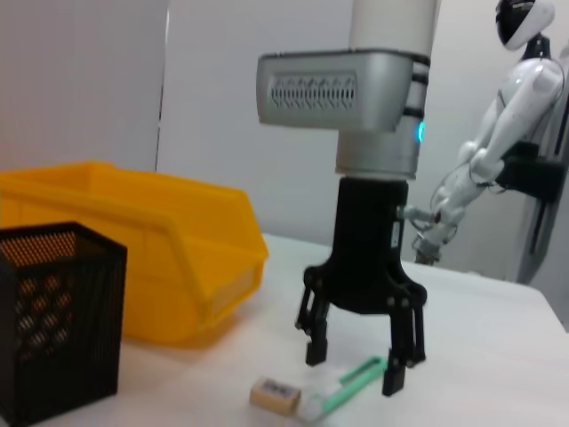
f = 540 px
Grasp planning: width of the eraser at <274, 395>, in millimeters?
22 mm
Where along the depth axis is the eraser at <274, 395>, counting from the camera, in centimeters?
38 cm
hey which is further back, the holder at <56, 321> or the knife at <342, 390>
the knife
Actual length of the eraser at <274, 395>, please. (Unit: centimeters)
3 cm
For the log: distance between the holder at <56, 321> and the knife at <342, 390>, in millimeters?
209 mm
